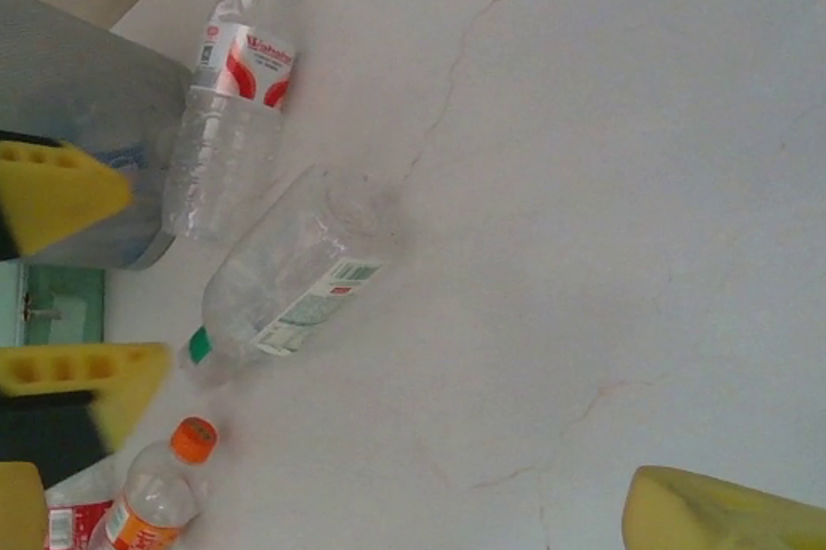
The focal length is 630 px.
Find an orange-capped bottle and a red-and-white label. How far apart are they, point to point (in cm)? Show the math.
Orange-capped bottle: at (157, 502), depth ≈ 45.5 cm
Red-and-white label: at (245, 63), depth ≈ 43.2 cm
Gap in the image plane ≈ 31.9 cm
Depth gap = 45.5 - 43.2 = 2.3 cm
Distance = √(gap in the image plane² + depth gap²) = √(31.9² + 2.3²) = 32.0 cm
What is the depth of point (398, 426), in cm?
35.1
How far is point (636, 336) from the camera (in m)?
0.262
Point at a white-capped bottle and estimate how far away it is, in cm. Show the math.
Pixel: (224, 154)
Edge pixels: (195, 74), (283, 97)
Size in the image = √((283 - 195)² + (97 - 74)²) = 91 px
Physical size ≈ 6.4 cm
Distance from the camera = focal length × physical size / size in the image = 630 × 6.4 / 91 = 44.3 cm
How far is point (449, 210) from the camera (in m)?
0.344
